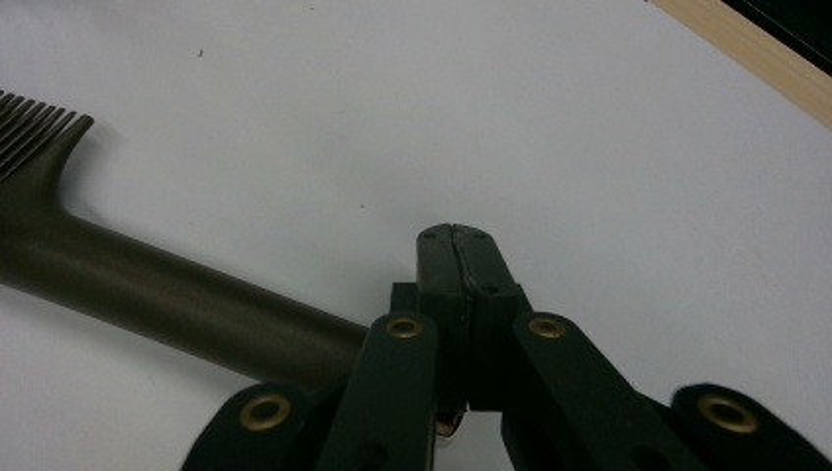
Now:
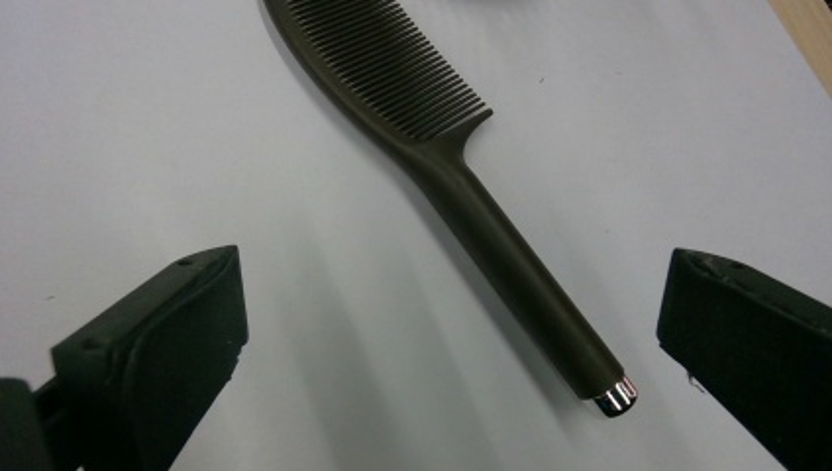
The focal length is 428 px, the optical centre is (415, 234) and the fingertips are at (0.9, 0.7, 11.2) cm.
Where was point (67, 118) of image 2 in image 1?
out of view
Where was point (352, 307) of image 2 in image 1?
out of view
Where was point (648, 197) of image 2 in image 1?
[405, 139]
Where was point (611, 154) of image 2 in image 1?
[333, 106]
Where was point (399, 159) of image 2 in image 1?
out of view
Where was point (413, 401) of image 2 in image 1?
out of view
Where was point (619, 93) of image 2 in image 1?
[319, 31]
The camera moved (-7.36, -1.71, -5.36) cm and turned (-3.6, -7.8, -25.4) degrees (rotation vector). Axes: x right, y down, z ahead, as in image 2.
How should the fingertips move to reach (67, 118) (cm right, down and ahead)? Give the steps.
Same point in image 1: out of view, so can't triangulate
Depth by eye ≈ 14.0 cm
Right of the camera = (x − centre x) × depth ÷ focal length = (67 − 415) × 14.0 ÷ 428 = -11.4 cm
Down from the camera = (y − centre y) × depth ÷ focal length = (118 − 234) × 14.0 ÷ 428 = -3.8 cm
From the fingertips = (right, down, depth) − fingertips = (-11.4, -3.8, 14.0) − (0.9, 0.7, 11.2) = (-12.3, -4.5, 2.8) cm
Between the fingers? no
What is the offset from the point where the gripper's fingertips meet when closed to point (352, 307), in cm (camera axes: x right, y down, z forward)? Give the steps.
Same point in image 1: out of view, so can't triangulate
Depth by eye ≈ 14.7 cm
Right of the camera = (x − centre x) × depth ÷ focal length = (352 − 415) × 14.7 ÷ 428 = -2.2 cm
Down from the camera = (y − centre y) × depth ÷ focal length = (307 − 234) × 14.7 ÷ 428 = 2.5 cm
From the fingertips = (right, down, depth) − fingertips = (-2.2, 2.5, 14.7) − (0.9, 0.7, 11.2) = (-3.1, 1.8, 3.5) cm
Between the fingers? no
